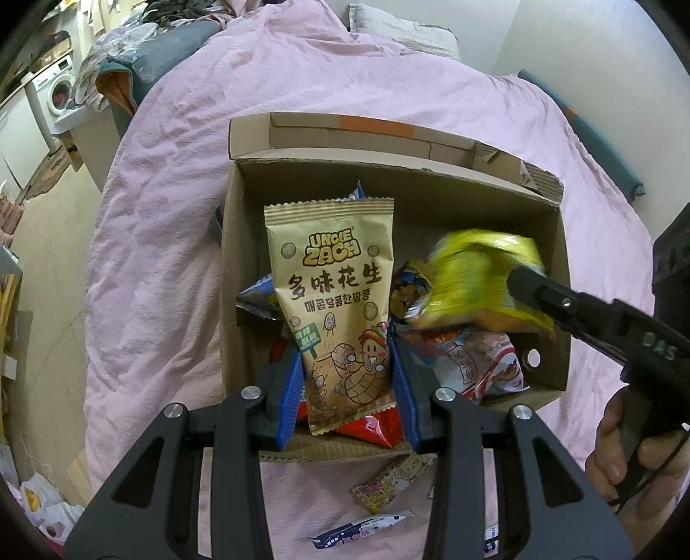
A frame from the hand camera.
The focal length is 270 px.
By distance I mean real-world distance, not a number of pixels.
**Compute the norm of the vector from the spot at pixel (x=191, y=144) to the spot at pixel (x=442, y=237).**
Around 34.6 centimeters

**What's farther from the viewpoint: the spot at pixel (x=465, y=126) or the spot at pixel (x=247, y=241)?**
The spot at pixel (x=465, y=126)

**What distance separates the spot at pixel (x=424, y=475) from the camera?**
Around 18.9 centimeters

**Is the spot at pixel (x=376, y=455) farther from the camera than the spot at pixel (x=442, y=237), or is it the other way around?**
The spot at pixel (x=442, y=237)

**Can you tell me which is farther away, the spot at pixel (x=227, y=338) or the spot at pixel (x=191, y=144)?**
The spot at pixel (x=191, y=144)

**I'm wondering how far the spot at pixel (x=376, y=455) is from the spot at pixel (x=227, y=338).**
Around 11.1 centimeters

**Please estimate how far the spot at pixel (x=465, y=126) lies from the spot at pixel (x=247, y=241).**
Around 55.4 centimeters

